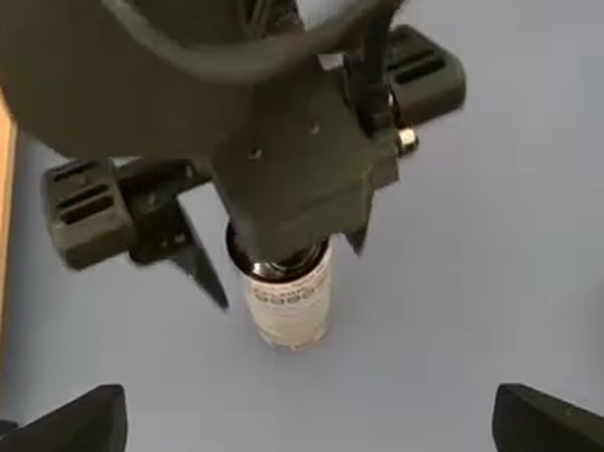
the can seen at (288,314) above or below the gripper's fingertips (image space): above
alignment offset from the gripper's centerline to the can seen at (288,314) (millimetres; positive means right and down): 10, 76
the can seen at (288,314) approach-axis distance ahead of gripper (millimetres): 249
